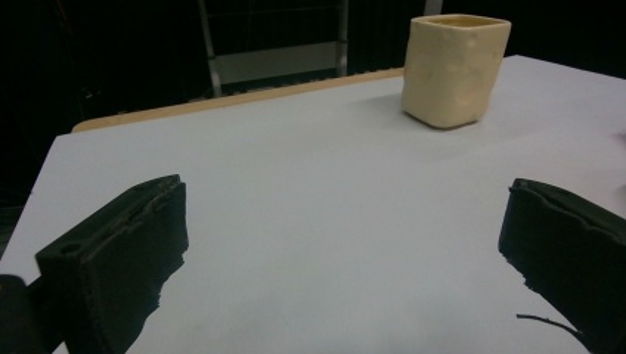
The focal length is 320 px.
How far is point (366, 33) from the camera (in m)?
1.968
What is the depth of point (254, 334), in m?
0.174
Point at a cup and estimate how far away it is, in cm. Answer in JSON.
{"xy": [456, 42], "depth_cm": 31.5}
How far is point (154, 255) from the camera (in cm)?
7.3
